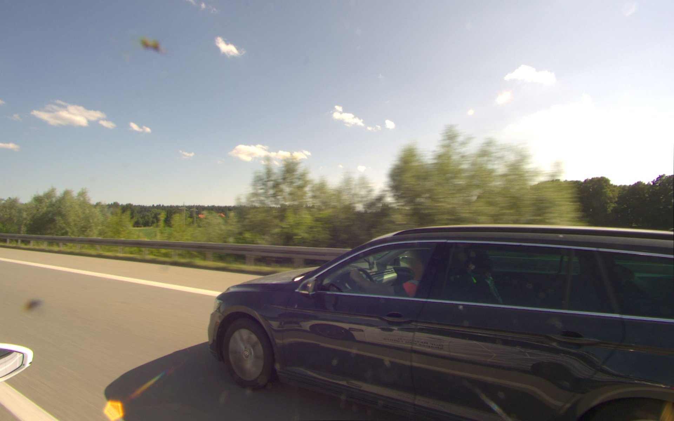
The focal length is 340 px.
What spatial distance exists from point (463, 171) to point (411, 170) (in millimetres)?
1876

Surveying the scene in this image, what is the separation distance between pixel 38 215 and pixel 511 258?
1640 inches

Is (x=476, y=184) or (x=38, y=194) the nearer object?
(x=476, y=184)

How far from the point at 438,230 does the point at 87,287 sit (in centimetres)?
955

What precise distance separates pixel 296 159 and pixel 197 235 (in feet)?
29.6

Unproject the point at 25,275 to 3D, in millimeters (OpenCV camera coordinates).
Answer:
(-8493, 1547, 9370)

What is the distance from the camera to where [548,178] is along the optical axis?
1119 cm

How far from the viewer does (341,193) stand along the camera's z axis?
15743 millimetres

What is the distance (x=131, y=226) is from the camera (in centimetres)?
2306

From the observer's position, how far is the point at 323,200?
1627 centimetres

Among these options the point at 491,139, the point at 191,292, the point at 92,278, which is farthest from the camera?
the point at 491,139

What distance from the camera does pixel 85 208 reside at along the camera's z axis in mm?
31421

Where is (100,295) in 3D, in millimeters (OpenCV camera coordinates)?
(-4779, 1528, 6942)

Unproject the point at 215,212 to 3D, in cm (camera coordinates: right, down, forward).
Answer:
(-816, -32, 2299)

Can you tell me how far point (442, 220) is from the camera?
1131cm

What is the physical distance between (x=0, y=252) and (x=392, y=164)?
1897cm

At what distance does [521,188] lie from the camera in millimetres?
11254

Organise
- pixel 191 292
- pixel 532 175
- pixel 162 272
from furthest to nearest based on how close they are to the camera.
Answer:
pixel 532 175
pixel 162 272
pixel 191 292

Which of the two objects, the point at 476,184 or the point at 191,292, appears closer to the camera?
the point at 191,292

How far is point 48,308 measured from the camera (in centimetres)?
589

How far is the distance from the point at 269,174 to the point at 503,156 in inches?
428

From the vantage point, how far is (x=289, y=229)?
13.2 meters

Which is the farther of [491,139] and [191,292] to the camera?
[491,139]
